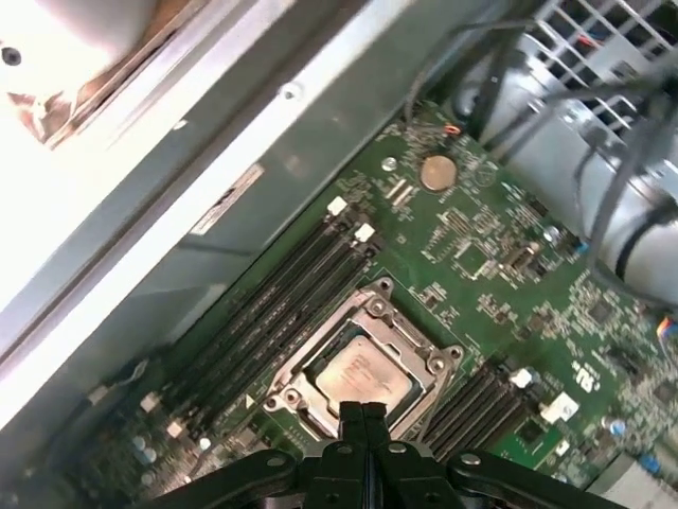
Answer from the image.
Could you estimate how far the surface at (608, 21) is from the camera? I need it in inches.
about 7.6 inches
Can you see whether the surface at (184, 34) or the surface at (359, 346) is farther from the camera?
the surface at (184, 34)
Camera-to-surface at (308, 429) range? I need it in inches.
about 9.1 inches
What's the depth of the surface at (197, 69) in this frame? I need it in inches.
about 10.6 inches
How far do you reckon the surface at (197, 69) is from the surface at (184, 34)? I need it in inches.
about 1.0 inches
